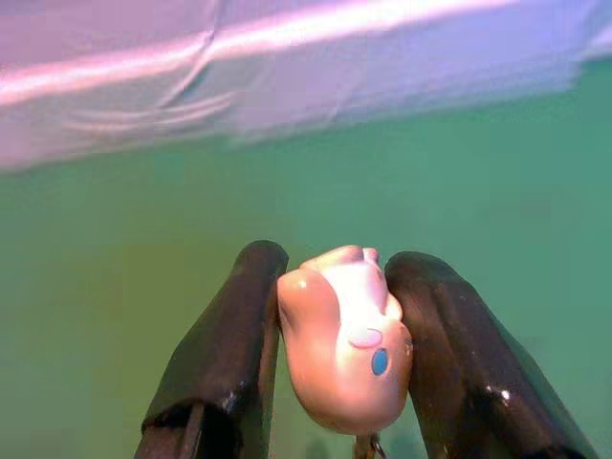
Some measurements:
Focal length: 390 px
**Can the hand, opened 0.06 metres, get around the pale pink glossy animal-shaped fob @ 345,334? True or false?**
true

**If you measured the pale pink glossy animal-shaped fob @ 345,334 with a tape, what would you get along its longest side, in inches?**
1.4 inches

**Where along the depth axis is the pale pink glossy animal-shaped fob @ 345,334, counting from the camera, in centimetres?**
7.3 centimetres

